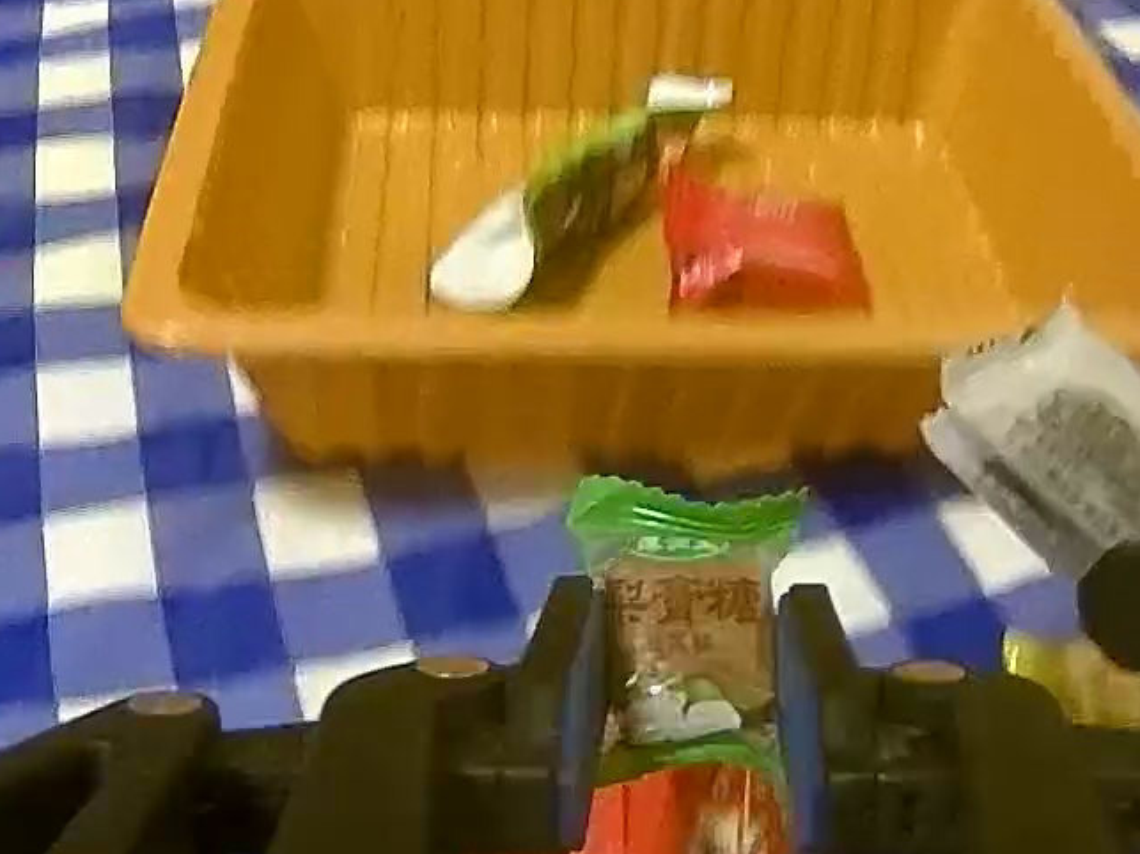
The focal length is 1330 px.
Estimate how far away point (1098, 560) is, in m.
0.18
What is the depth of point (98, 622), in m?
0.28
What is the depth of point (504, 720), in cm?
10.4
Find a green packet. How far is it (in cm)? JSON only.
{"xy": [678, 573], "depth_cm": 15.4}
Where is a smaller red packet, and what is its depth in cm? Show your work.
Pixel: (736, 245)
Opposite edges: (665, 238), (851, 239)
Size in pixels = √((851 - 665)² + (239 - 238)²) = 186 px
Physical size ≈ 5.4 cm
Distance from the camera = focal length · physical size / size in pixels = 1330 · 5.4 / 186 = 38.6 cm
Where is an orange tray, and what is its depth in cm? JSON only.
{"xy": [382, 77], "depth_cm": 44.0}
